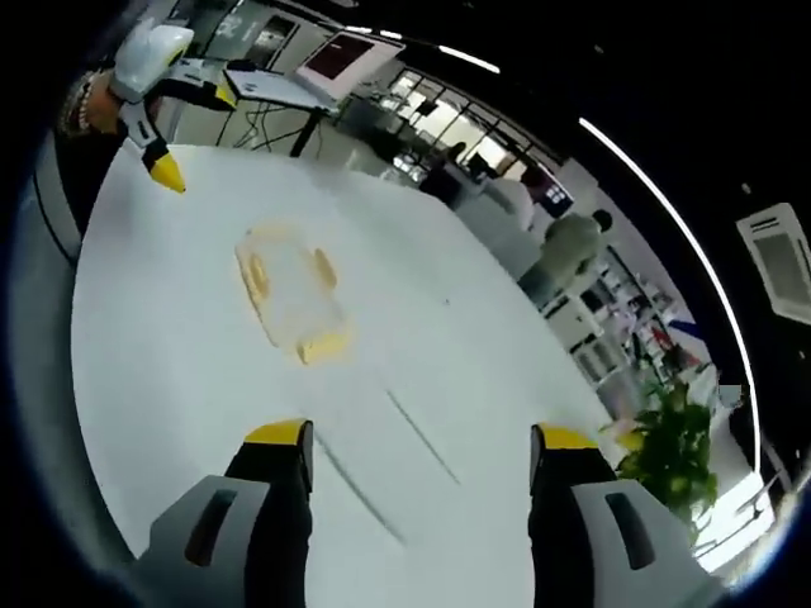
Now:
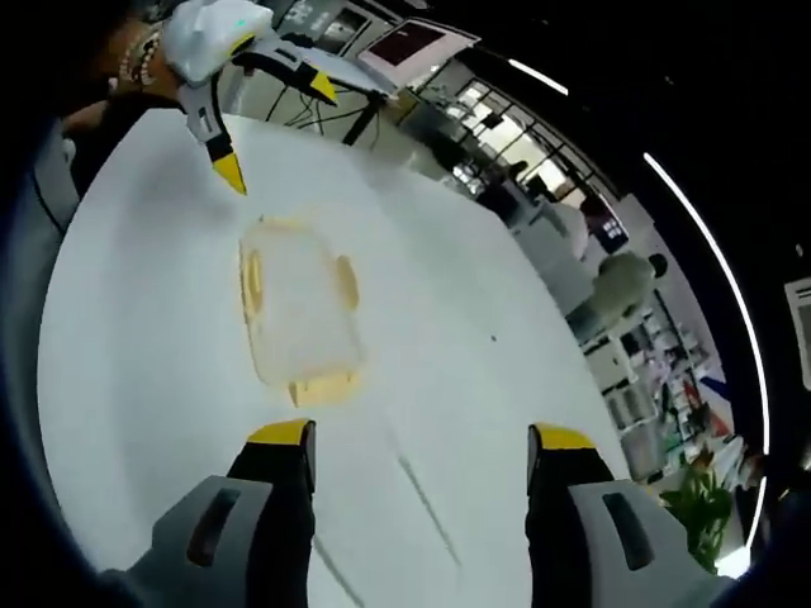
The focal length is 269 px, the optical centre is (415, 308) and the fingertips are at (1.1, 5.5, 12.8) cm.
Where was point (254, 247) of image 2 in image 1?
[252, 252]
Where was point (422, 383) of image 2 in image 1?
[397, 340]
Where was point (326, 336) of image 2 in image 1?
[317, 310]
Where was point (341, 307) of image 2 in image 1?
[323, 288]
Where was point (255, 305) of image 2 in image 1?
[261, 292]
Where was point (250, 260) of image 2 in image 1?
[251, 261]
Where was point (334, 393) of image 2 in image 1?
[332, 350]
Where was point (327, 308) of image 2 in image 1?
[313, 290]
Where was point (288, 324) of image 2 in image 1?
[287, 305]
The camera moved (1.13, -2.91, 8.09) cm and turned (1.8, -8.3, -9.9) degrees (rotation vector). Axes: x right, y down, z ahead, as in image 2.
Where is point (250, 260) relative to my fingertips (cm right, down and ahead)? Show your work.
Same point in image 1: (251, 261)
Lens distortion: large, but it mostly cancels out here
Without the rotation = (251, 261) rotated by (-1.8, 8.3, 9.9) degrees = (310, 250)
Disparity in x = 310 − 250 = 60 px
Pixels from centre = 310 − 415 = -105 px
Depth = (focal length × move right − pixels from centre × move ahead) / disparity = (269 × 1.13 − (-105) × 8.09) / 60 = (303.97 − (-849.45)) / 60 = 1153.42 / 60 = 19.2 cm
Right of the camera ≈ -13.8 cm
Down from the camera ≈ -4.0 cm
Offset = (right, down, depth) − fingertips = (-13.8, -4.0, 19.2) − (1.1, 5.5, 12.8) = (-14.9, -9.5, 6.4) cm
Between the fingers? no
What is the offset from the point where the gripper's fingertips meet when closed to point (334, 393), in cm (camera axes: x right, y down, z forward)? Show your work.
Same point in image 1: (332, 350)
Lens distortion: too large to triangulate
Depth by eye ≈ 21.3 cm
Right of the camera ≈ -6.9 cm
Down from the camera ≈ 7.2 cm
Offset = (right, down, depth) − fingertips = (-6.9, 7.2, 21.3) − (1.1, 5.5, 12.8) = (-8.0, 1.7, 8.5) cm
Between the fingers? no
